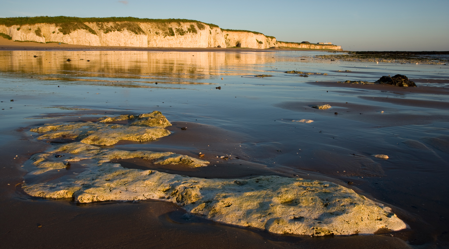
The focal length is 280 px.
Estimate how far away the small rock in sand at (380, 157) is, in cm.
473.0
